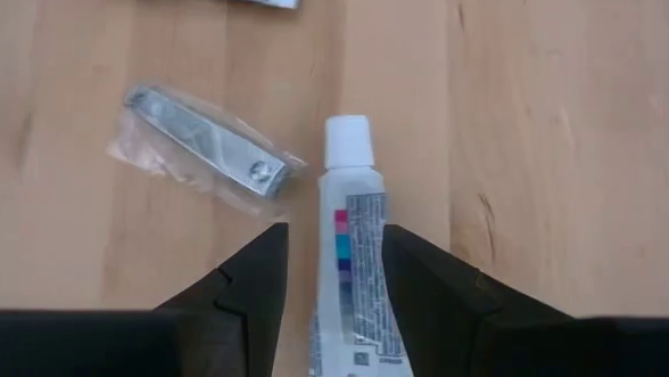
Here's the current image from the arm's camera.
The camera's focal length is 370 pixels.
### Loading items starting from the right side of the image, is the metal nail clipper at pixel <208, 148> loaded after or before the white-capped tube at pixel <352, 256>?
after

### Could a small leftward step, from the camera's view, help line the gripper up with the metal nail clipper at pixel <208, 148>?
yes

